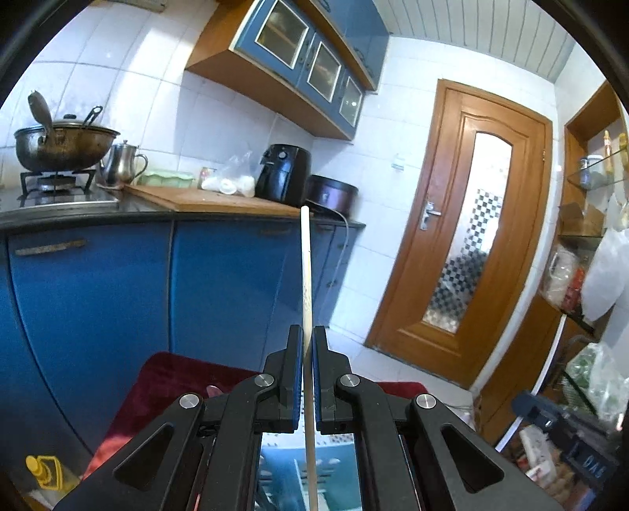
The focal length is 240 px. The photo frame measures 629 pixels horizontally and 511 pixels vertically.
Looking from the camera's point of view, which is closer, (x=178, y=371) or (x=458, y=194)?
(x=178, y=371)

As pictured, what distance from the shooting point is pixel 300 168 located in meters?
1.10

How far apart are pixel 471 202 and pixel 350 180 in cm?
83.9

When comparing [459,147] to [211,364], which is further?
[459,147]

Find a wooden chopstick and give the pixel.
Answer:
(306,275)

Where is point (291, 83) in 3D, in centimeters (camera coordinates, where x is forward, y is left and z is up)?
(80.6, 7.8, 78.6)

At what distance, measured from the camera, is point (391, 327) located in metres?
1.59

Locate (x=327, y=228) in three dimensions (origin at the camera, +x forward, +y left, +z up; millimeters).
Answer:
(1180, -88, 200)

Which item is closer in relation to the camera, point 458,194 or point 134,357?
point 134,357

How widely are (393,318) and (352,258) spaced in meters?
0.51

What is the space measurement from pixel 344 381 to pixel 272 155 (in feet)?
3.84

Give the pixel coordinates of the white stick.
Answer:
(542,375)

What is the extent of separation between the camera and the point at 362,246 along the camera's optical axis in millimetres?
1627

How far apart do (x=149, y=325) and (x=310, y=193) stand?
111.7 centimetres

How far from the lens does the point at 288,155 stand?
41.37 inches

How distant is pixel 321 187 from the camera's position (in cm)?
132.4

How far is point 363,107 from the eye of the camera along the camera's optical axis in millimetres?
1471

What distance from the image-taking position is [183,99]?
72.1cm

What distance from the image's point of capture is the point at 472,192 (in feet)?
4.00
